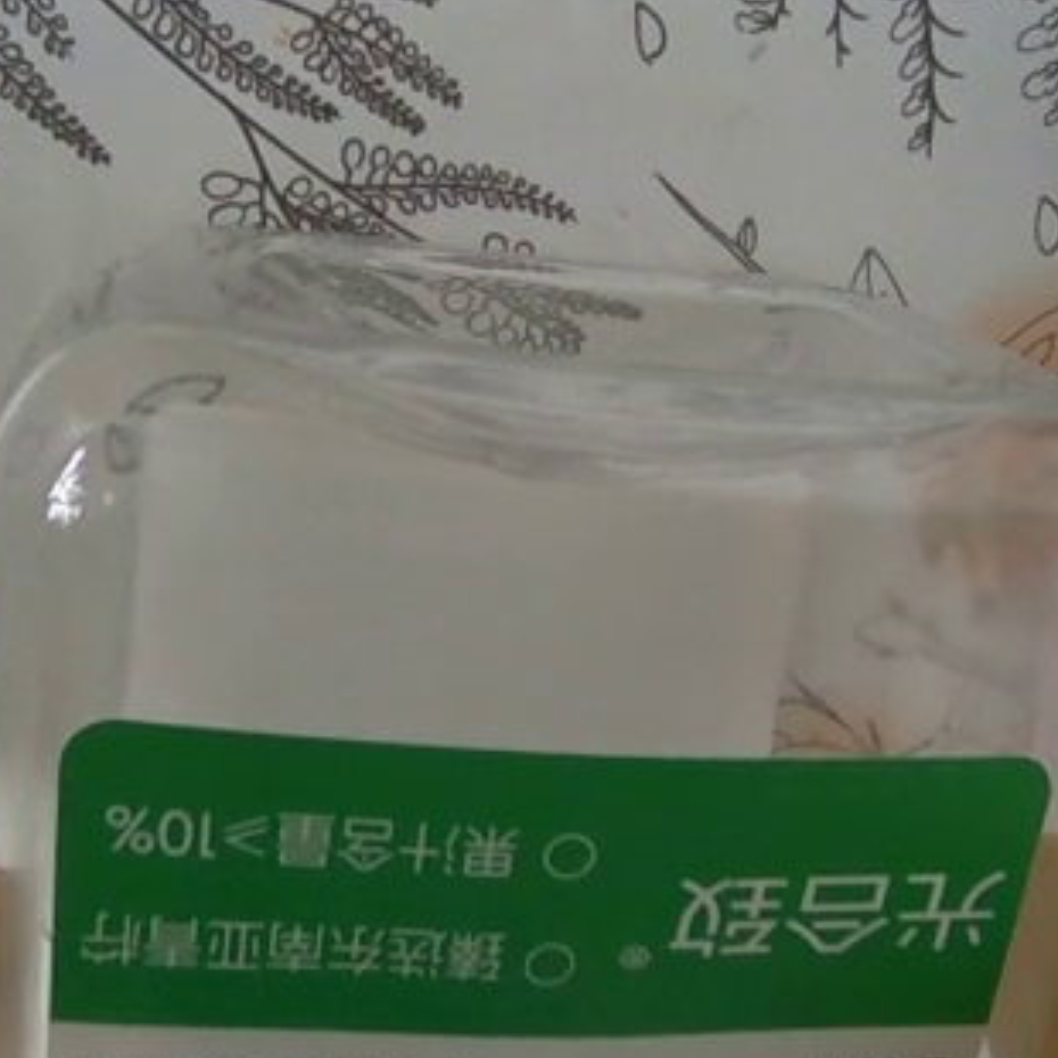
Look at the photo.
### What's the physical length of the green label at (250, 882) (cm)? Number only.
5

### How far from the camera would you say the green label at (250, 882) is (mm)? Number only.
69

